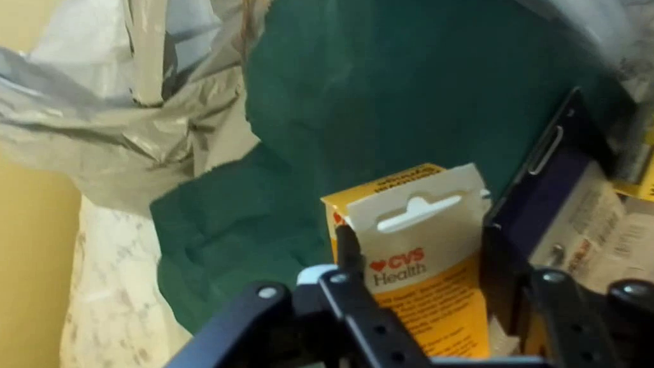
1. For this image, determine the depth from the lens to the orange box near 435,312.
0.164 m
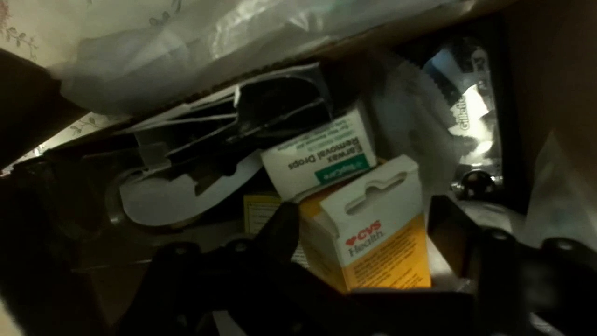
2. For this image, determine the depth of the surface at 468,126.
0.200 m
